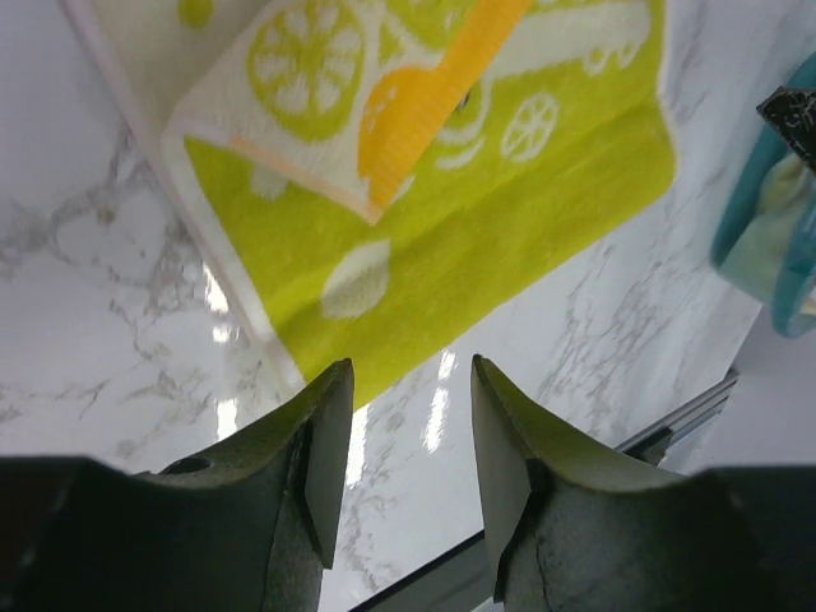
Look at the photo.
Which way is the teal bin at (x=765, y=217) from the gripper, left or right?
To center on the teal bin at (x=765, y=217), the arm must translate right.
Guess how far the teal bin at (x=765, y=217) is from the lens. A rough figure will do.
From the lens, the teal bin at (x=765, y=217) is about 0.43 meters away.
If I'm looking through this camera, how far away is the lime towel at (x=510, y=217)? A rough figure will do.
The camera sees the lime towel at (x=510, y=217) at a depth of 0.24 meters.
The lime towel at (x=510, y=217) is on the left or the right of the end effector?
In this image, the lime towel at (x=510, y=217) sits on the gripper's right.
